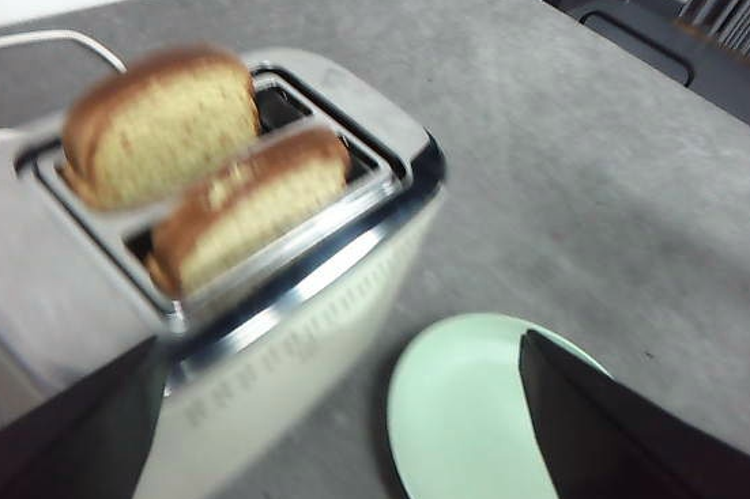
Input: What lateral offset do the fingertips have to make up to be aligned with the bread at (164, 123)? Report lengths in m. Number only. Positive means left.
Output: 0.087
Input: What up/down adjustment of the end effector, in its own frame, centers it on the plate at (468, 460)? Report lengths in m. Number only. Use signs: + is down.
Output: 0.245
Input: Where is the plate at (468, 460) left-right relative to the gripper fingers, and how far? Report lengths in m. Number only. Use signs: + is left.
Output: -0.084
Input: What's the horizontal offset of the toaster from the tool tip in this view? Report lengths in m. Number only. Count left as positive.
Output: 0.115
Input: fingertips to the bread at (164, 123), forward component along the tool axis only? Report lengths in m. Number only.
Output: 0.184
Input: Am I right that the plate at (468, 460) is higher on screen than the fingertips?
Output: no
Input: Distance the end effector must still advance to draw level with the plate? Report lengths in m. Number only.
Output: 0.233
